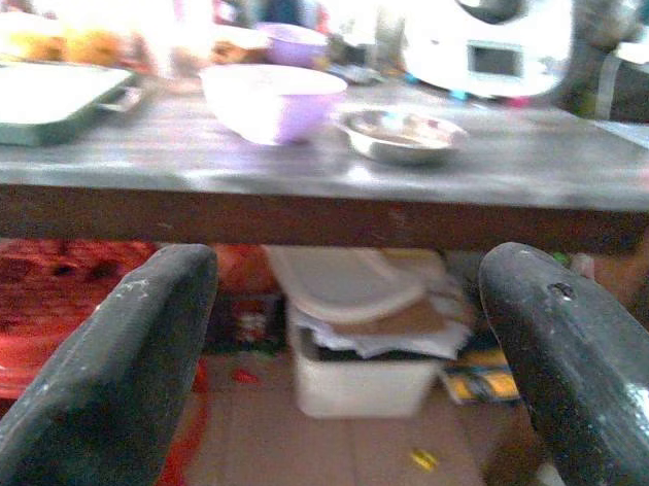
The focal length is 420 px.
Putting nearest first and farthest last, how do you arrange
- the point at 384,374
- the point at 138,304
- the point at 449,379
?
the point at 138,304 < the point at 384,374 < the point at 449,379

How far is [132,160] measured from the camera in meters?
0.40

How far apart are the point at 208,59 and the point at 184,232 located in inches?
13.43

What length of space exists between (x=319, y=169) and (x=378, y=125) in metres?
0.12

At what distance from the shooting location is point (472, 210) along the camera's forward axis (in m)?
0.40

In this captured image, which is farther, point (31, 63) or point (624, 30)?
point (624, 30)

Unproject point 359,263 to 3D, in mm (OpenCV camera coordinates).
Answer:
(83, 48, 1014)

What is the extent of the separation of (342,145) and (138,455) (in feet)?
1.41

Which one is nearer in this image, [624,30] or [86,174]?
[86,174]

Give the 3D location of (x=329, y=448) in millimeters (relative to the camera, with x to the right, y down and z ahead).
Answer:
(10, 454, 925)

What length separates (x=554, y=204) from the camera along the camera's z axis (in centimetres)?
40.7

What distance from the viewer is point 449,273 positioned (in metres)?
1.07

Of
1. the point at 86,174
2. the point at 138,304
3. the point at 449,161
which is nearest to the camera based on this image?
the point at 138,304

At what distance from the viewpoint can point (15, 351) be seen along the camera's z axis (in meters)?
0.52

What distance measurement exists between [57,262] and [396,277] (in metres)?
0.67

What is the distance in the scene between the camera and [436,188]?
0.40 meters

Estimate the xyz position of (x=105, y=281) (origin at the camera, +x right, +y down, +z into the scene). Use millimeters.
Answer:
(-336, 59, 643)

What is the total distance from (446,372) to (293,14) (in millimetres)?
876

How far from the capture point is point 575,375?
0.203 feet

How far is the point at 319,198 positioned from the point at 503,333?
0.30 m

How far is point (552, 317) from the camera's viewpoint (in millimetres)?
69

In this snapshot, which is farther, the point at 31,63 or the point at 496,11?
the point at 496,11

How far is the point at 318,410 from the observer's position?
94.4cm
